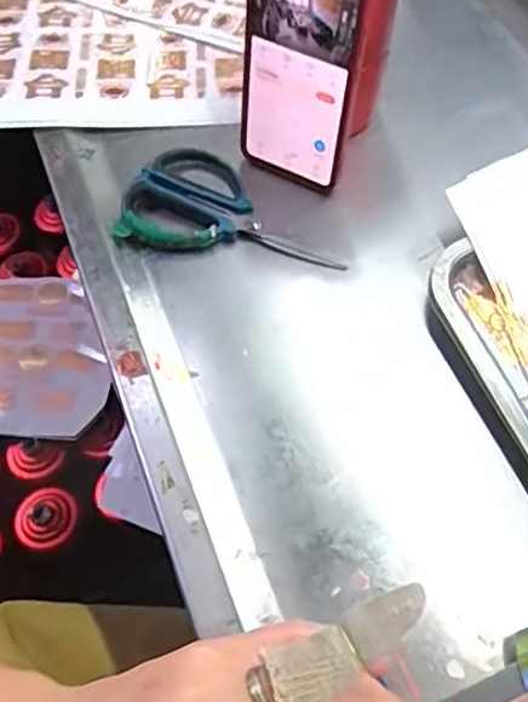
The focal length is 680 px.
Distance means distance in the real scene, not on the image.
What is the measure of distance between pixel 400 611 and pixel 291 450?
18.3 cm

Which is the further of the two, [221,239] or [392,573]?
[221,239]

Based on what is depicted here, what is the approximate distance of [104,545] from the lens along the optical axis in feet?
2.935

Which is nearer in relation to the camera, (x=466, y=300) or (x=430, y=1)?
(x=466, y=300)

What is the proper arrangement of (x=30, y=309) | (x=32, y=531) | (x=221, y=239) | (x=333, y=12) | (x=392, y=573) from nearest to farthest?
1. (x=392, y=573)
2. (x=333, y=12)
3. (x=221, y=239)
4. (x=32, y=531)
5. (x=30, y=309)

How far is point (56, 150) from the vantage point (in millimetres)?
533

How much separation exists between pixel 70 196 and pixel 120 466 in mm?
291

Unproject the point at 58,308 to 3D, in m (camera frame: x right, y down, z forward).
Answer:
(-0.280, -0.058, 0.953)

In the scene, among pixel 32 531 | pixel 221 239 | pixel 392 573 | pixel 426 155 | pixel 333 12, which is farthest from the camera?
pixel 32 531

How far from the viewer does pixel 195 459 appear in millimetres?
404

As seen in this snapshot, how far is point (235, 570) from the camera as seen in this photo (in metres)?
0.368

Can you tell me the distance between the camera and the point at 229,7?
24.84 inches

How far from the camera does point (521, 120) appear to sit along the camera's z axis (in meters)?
0.554

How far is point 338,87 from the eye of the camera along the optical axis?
0.452m

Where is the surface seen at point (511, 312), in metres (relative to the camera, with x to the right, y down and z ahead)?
(0.164, -0.025, 0.441)

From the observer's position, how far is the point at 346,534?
0.378 metres

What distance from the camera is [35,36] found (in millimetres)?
600

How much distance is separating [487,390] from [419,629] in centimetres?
14.0

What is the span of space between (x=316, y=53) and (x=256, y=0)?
0.170 ft

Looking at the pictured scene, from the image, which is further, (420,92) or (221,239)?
(420,92)

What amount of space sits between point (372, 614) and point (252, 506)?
0.168m

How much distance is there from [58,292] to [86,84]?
44.0 cm

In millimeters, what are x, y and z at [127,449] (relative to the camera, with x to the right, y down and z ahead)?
(-136, 100, 691)
